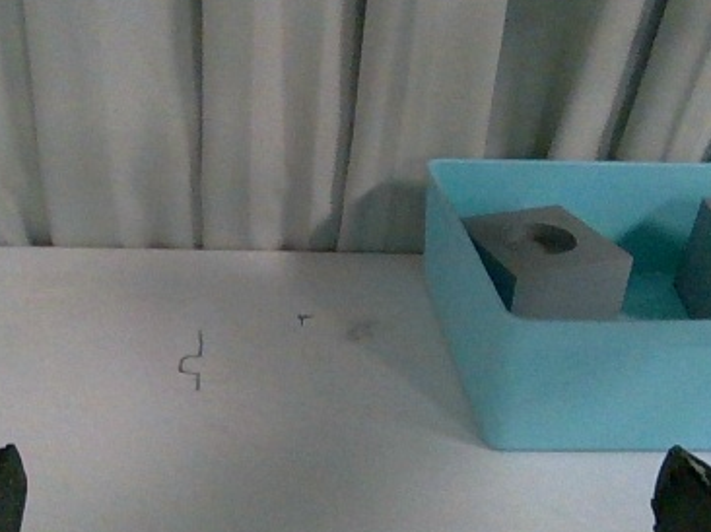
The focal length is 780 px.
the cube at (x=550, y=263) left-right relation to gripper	Right.
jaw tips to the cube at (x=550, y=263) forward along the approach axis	14.4 inches.
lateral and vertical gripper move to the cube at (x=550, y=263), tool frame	Right by 7.2 inches, down by 6.5 inches.
